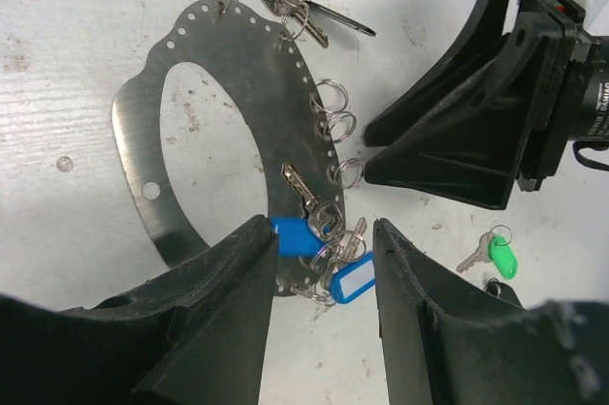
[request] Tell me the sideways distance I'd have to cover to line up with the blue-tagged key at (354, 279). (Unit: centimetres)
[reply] 1.7 cm to the right
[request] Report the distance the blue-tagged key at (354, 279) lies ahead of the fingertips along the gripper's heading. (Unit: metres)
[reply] 0.041 m
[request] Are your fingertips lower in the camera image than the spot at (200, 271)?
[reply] no
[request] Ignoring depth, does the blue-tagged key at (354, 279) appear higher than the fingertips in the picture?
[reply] no
